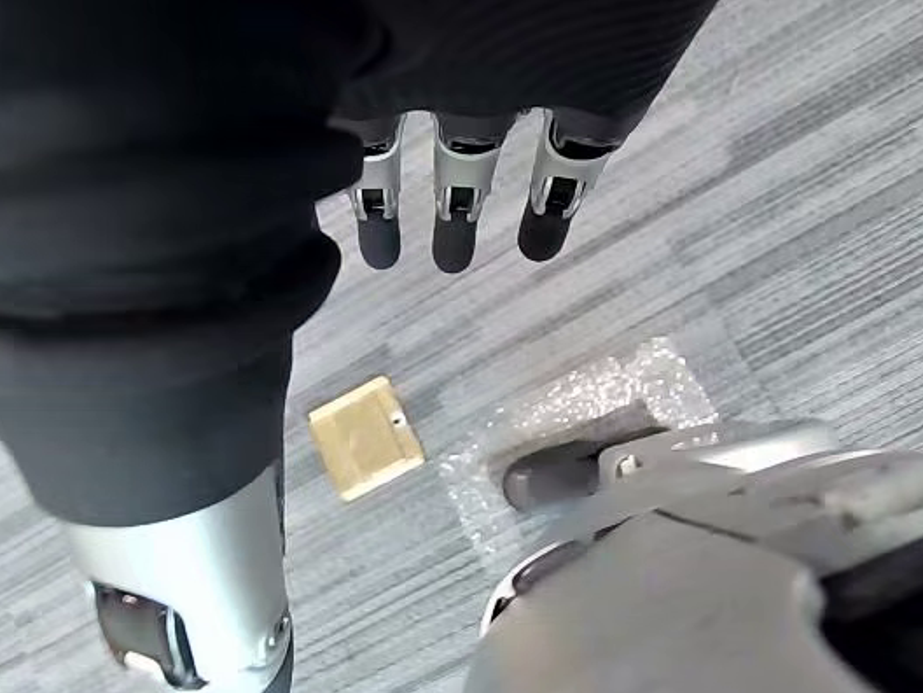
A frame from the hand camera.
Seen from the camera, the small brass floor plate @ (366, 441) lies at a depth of 62 centimetres.
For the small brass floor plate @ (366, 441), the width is 11 centimetres.
